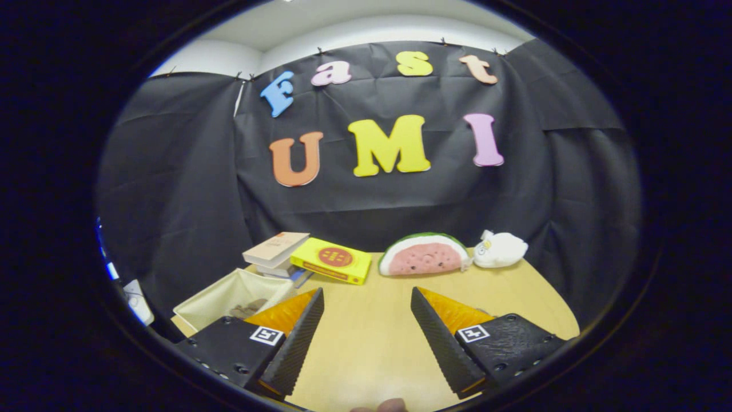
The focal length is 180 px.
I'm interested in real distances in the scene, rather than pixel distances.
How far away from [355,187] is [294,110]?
63.9 centimetres

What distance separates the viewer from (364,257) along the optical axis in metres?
0.648

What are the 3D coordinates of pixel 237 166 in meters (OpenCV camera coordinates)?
(-0.847, -0.310, 0.907)

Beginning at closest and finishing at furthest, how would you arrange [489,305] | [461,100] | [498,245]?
[489,305], [498,245], [461,100]

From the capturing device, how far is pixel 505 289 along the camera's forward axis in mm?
379

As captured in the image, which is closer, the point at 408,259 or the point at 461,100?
the point at 408,259

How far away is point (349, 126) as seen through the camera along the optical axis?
0.803 m

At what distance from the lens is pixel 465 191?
2.531 ft

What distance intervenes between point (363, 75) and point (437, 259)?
1038 millimetres

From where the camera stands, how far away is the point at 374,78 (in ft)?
2.347

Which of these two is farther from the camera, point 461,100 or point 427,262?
point 461,100

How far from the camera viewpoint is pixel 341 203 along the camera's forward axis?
886 millimetres

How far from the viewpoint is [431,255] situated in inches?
21.28

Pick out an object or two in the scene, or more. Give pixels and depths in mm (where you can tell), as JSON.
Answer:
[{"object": "open cream fabric box", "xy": [229, 297]}, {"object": "yellow book", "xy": [331, 260], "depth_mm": 577}, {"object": "black cloth wall", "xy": [171, 188]}, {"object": "small white plush", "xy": [501, 248], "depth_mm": 474}, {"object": "watermelon-slice plush", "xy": [424, 254], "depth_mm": 544}]

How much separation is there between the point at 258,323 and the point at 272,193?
101.5 cm

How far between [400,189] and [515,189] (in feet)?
1.989

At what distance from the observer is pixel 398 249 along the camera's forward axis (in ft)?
1.865

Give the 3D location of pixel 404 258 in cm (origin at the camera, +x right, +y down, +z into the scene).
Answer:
(10.2, 18.0, 55.6)
